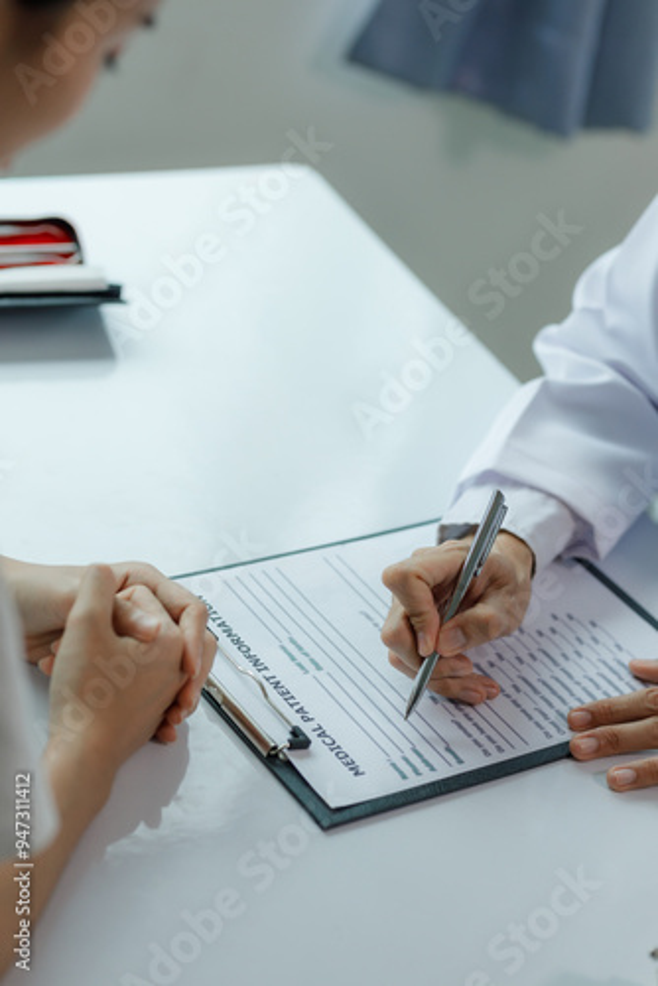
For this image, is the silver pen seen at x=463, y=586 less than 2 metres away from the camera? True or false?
True.

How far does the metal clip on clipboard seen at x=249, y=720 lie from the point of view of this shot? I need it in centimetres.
120.1 centimetres.

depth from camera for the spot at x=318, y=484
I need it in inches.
55.6 inches.

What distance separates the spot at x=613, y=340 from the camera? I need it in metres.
1.541 metres.

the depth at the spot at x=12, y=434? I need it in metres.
1.392 metres.

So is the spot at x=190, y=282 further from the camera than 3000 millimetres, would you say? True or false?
False.

